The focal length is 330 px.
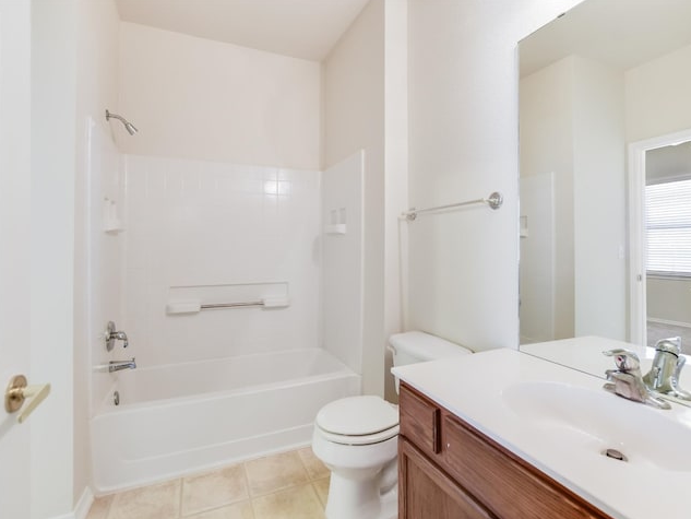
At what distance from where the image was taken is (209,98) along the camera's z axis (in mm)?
2470

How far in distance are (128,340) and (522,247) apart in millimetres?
2460

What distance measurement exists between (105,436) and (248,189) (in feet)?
5.78

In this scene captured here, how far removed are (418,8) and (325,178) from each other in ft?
4.19

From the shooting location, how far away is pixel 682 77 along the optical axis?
0.84m

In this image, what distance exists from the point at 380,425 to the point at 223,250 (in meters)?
1.75

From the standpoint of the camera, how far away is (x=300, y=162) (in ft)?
9.04

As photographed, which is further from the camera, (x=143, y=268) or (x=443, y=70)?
(x=143, y=268)

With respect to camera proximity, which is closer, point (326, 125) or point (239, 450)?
point (239, 450)

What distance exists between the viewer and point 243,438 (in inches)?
73.9

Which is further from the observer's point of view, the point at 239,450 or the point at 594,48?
the point at 239,450

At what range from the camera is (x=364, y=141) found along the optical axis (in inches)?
82.8

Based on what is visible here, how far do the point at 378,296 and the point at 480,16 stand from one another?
56.1 inches

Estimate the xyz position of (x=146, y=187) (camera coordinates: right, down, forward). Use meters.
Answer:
(-1.39, -0.50, 2.29)

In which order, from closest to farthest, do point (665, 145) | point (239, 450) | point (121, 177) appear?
1. point (665, 145)
2. point (239, 450)
3. point (121, 177)

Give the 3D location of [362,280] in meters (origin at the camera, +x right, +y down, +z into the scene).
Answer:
(0.11, 0.13, 2.10)

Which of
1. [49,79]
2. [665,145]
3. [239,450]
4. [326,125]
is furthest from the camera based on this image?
[326,125]

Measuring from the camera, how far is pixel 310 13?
2145 millimetres

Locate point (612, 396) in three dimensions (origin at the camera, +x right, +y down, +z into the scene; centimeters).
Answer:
(69, 35, 85)

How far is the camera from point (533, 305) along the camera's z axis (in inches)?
47.7

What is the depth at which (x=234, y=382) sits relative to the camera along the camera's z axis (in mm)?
2486

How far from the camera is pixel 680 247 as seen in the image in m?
0.85

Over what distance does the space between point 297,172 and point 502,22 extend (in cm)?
174
